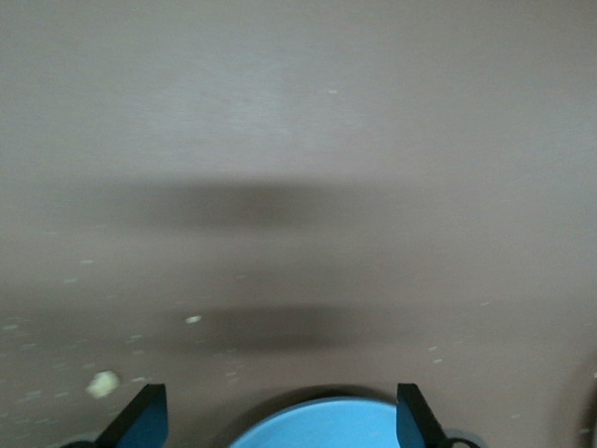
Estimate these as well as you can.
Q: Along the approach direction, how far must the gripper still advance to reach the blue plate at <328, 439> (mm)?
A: 115mm
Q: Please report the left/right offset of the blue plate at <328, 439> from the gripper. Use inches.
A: right: 1.0in
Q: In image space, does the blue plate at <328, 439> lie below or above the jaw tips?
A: below
